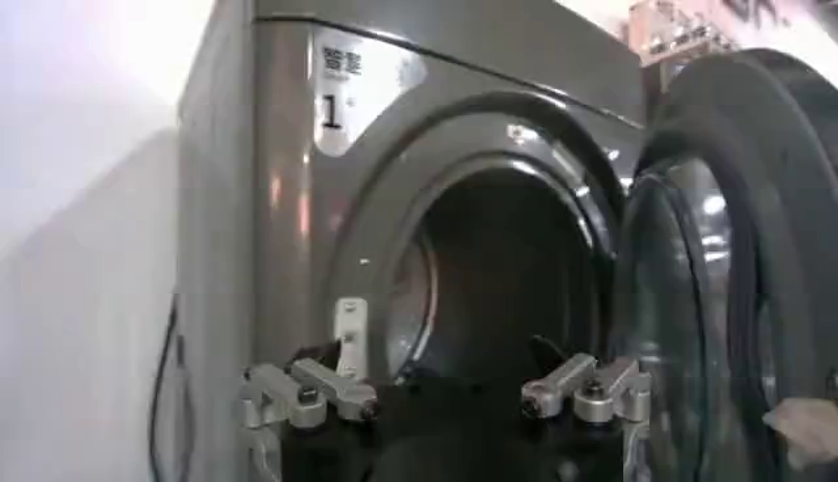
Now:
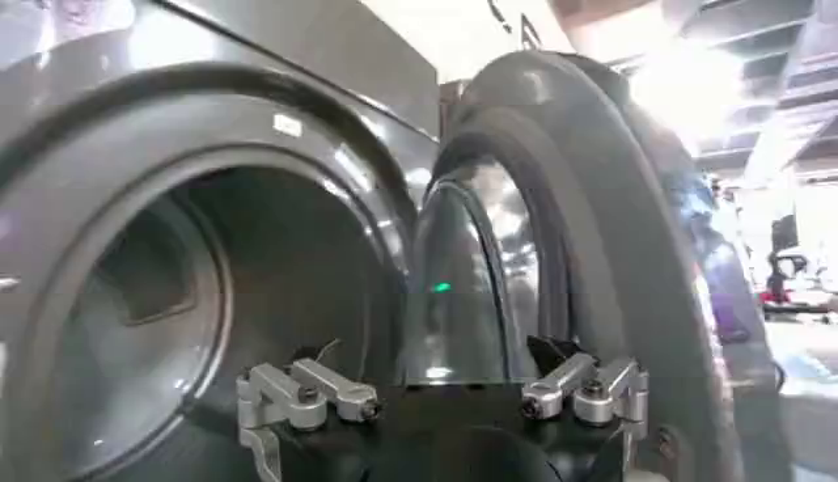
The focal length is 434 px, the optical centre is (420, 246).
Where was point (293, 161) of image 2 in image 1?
[521, 162]
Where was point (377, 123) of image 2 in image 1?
[588, 120]
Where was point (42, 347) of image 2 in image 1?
[384, 303]
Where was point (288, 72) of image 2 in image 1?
[521, 90]
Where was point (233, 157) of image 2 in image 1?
[481, 164]
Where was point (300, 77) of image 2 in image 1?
[530, 93]
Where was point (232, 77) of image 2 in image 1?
[482, 102]
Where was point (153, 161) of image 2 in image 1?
[435, 174]
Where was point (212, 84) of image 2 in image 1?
[469, 110]
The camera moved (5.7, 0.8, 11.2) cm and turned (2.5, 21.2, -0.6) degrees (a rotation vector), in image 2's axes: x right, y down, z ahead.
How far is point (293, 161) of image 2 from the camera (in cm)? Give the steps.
Match in image 1: (521, 162)
Lens distortion: small
Without the rotation = (521, 162) rotated by (-2.5, -21.2, 0.6) degrees = (359, 183)
Disparity in x = 359 - 293 = 66 px
Pixels from centre = 359 - 420 = -61 px
Depth = (focal length × move right - pixels from centre × move ahead) / disparity = (434 × 5.7 - (-61) × 11.2) / 66 = (2473.8 - (-683.2)) / 66 = 3157 / 66 = 47.8 cm
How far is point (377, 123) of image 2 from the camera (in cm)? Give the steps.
Match in image 1: (588, 120)
Lens distortion: small
Without the rotation = (588, 120) rotated by (-2.5, -21.2, 0.6) degrees = (420, 149)
Disparity in x = 420 - 377 = 43 px
Pixels from centre = 420 - 420 = 0 px
Depth = (focal length × move right - pixels from centre × move ahead) / disparity = (434 × 5.7 - 0 × 11.2) / 43 = (2473.8 - 0) / 43 = 2473.8 / 43 = 57.5 cm
